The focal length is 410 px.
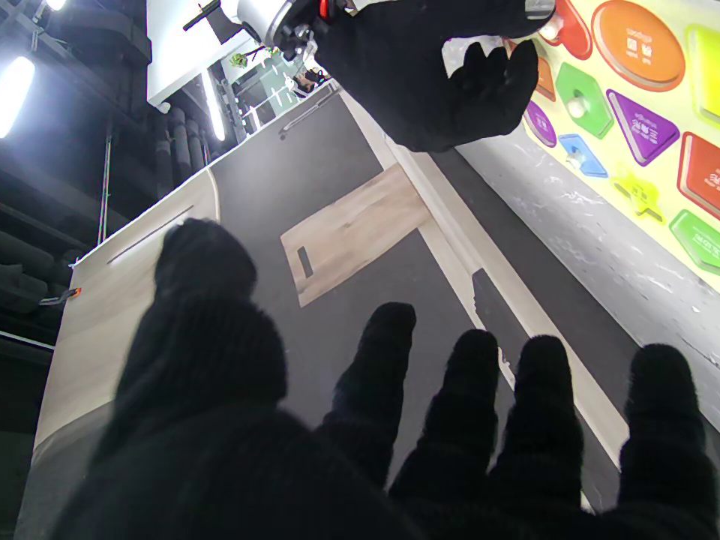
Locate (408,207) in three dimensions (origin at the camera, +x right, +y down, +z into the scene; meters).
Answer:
(0.097, -0.123, 0.794)

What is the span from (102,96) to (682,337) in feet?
12.760

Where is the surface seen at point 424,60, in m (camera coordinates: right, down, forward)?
(0.037, -0.118, 0.227)

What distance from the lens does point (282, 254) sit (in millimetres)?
902

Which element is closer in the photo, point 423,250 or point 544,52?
point 544,52

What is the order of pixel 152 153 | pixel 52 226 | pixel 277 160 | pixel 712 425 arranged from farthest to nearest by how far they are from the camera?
pixel 152 153
pixel 52 226
pixel 277 160
pixel 712 425

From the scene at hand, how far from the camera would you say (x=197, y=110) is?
12.695 feet

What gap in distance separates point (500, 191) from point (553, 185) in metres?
0.160

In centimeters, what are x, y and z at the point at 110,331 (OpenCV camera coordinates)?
(-59.6, 14.8, 103.8)

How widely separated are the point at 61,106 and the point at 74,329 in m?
2.624

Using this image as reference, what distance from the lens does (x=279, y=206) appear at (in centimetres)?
99.1

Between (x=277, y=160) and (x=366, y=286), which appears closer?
(x=366, y=286)

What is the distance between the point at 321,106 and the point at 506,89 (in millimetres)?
978

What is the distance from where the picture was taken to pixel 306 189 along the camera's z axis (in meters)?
0.975

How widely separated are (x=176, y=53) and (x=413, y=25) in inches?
156.97

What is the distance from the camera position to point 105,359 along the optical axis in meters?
0.992

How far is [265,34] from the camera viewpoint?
24.4cm

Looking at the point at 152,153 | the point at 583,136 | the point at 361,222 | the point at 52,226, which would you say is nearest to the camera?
the point at 583,136

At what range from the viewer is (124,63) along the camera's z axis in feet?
11.447

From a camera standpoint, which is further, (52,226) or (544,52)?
(52,226)

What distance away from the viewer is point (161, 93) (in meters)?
3.430

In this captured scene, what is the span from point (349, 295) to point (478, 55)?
1.762ft

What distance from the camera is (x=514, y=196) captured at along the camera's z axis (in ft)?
1.594
